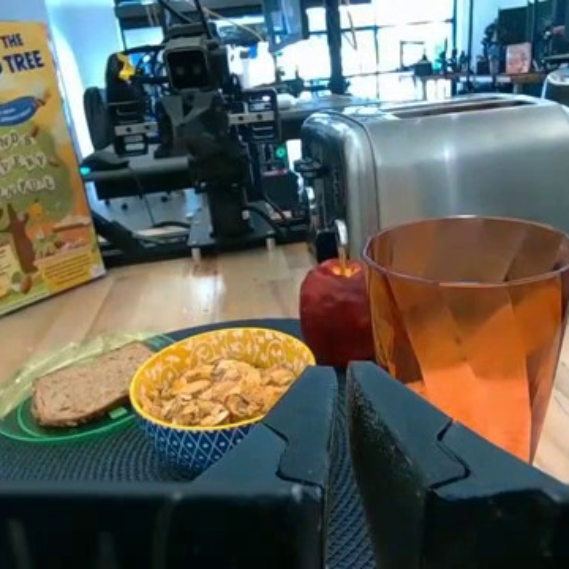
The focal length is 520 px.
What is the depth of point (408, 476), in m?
0.068
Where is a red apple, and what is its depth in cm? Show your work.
Location: (334, 286)
Opposite edges: (329, 260), (340, 365)
Apparent size = √((340 - 329)² + (365 - 260)²) = 106 px
Real size ≈ 8.6 cm
Distance from the camera = focal length · real size / apparent size = 520 · 8.6 / 106 = 42.2 cm
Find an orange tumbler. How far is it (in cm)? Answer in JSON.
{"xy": [452, 269], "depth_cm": 26.2}
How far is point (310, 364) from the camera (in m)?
0.344
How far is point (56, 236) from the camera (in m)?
0.635
